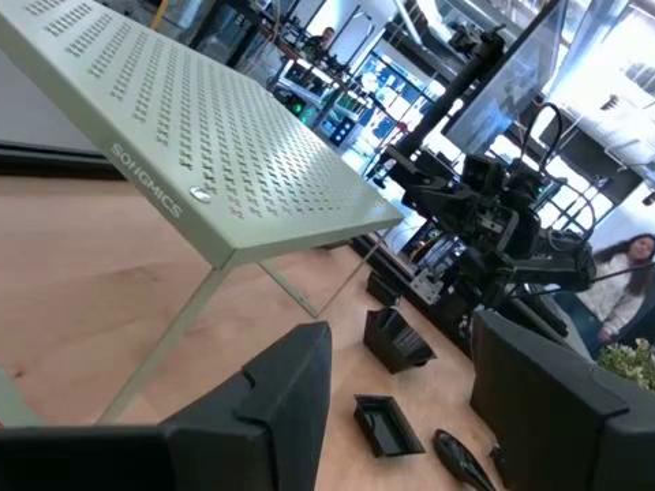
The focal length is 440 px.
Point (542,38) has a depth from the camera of 1201 millimeters.
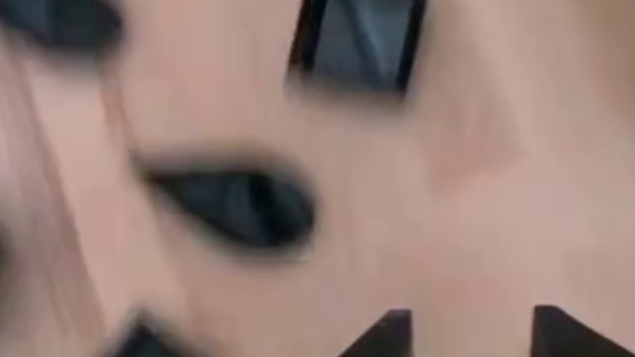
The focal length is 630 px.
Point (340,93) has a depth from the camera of 320 millimeters.
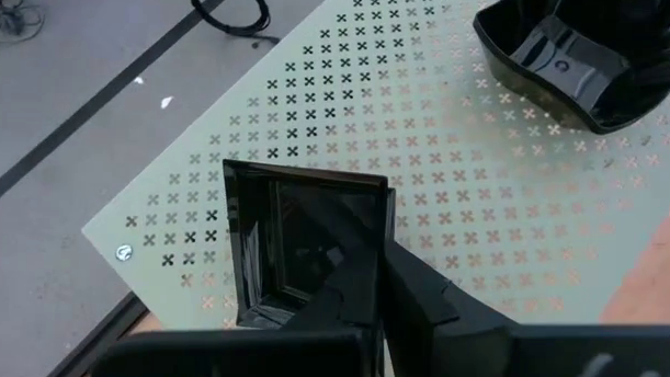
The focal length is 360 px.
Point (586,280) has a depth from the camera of 169 millimeters.
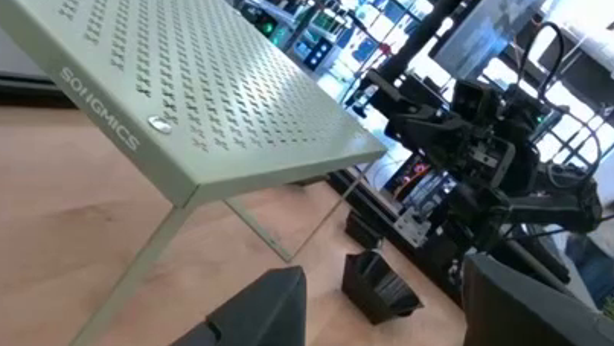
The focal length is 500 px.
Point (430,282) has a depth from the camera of 723 millimeters.
